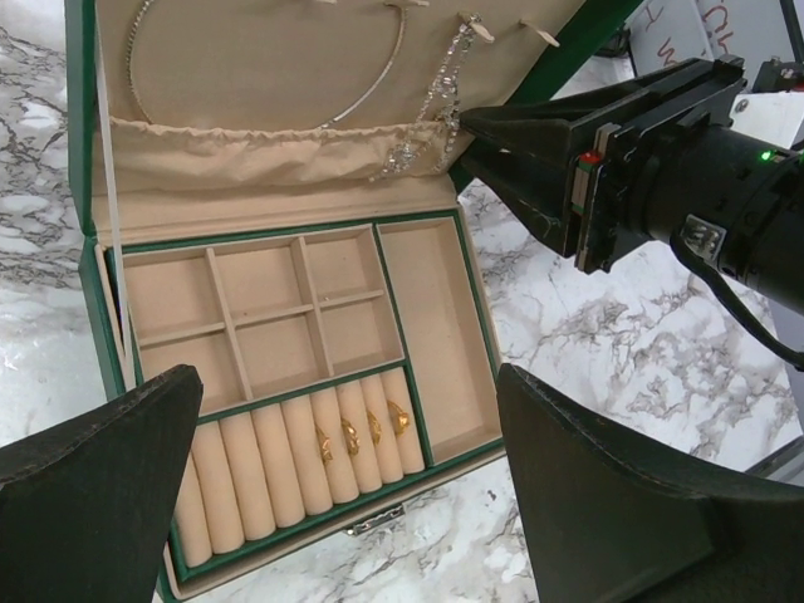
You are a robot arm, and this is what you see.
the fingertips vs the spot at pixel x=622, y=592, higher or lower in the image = higher
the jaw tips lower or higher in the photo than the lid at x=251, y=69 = lower
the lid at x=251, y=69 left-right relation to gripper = left
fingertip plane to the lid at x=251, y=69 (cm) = 13.1
